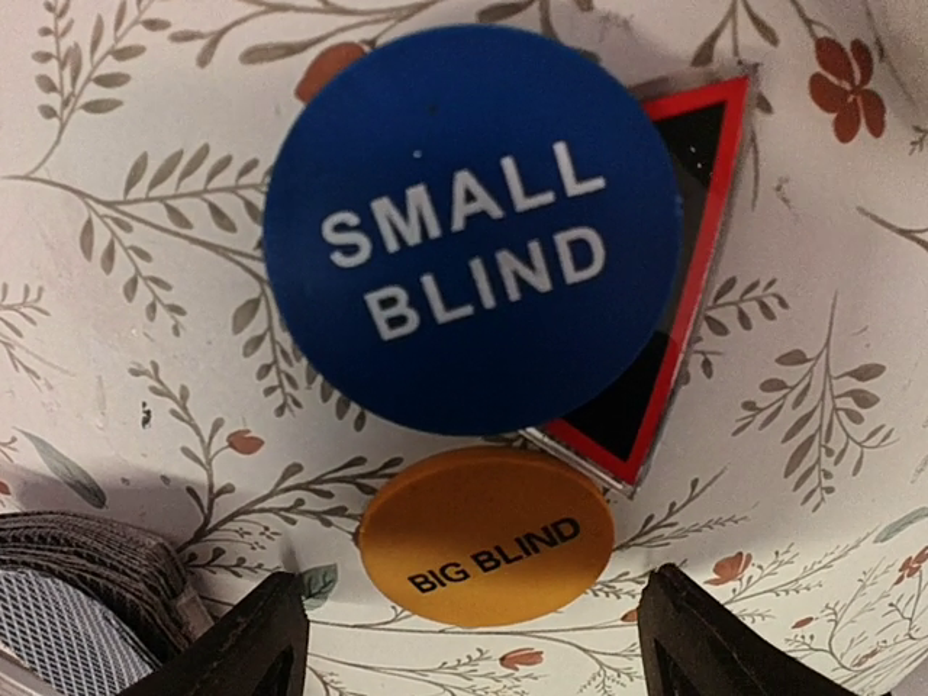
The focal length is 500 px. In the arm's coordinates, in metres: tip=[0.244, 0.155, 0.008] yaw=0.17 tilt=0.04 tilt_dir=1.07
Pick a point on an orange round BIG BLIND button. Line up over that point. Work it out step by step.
Orange round BIG BLIND button: at (485, 535)
Spot straight below the gripper: (473, 598)
Gap right in the picture ≈ 0.002 m
Gap up in the picture ≈ 0.020 m
Picture right, in the arm's axes = (cos(yaw), sin(yaw)) = (cos(0.17), sin(0.17)) = (0.986, 0.169)
Picture up, in the arm's axes = (-sin(yaw), cos(yaw)) = (-0.169, 0.986)
Move = gap right · picture right + gap up · picture up = 0.002 · (0.986, 0.169) + 0.020 · (-0.169, 0.986) = (-0.001, 0.020) m
New position = tip + move = (0.244, 0.155) + (-0.001, 0.020) = (0.243, 0.175) m
Distance to move = √((-0.001)² + 0.020²) = 0.02002 m
Lined up already (within 0.02 m)? 0.02002 ≥ 0.02, so no
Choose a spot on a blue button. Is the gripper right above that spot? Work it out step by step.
Blue button: at (471, 216)
Spot straight below the gripper: (473, 598)
Gap right in the picture ≈ 0.000 m
Gap up in the picture ≈ 0.077 m
Picture right, in the arm's axes = (cos(yaw), sin(yaw)) = (cos(0.17), sin(0.17)) = (0.986, 0.169)
Picture up, in the arm's axes = (-sin(yaw), cos(yaw)) = (-0.169, 0.986)
Move = gap right · picture right + gap up · picture up = 0.000 · (0.986, 0.169) + 0.077 · (-0.169, 0.986) = (-0.013, 0.076) m
New position = tip + move = (0.244, 0.155) + (-0.013, 0.076) = (0.231, 0.231) m
Distance to move = √((-0.013)² + 0.076²) = 0.077 m
Lined up (within 0.02 m)? 0.077 ≥ 0.02, so no
